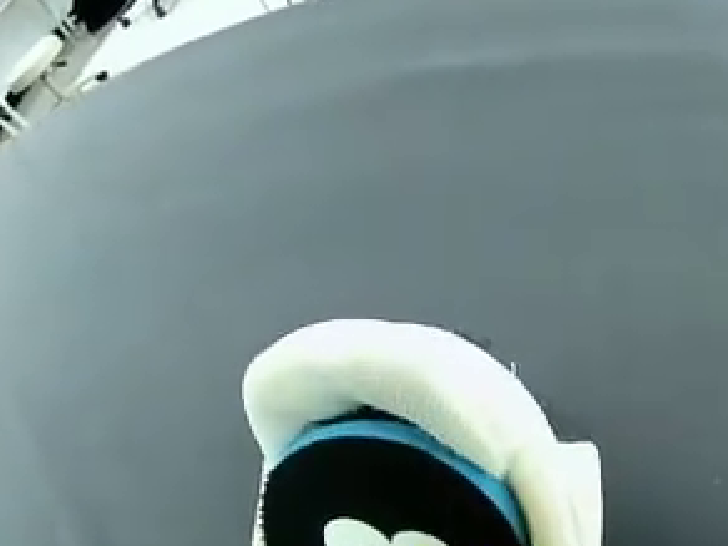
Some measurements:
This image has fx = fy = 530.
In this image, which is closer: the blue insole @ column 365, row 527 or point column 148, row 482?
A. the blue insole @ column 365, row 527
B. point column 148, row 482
A
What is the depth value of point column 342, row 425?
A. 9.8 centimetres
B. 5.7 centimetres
A
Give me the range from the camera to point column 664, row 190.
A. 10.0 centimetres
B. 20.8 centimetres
B
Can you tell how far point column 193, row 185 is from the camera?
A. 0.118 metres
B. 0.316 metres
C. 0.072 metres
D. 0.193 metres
B
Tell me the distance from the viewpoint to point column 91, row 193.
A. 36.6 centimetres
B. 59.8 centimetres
A
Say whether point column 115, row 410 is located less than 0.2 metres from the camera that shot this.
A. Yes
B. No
B
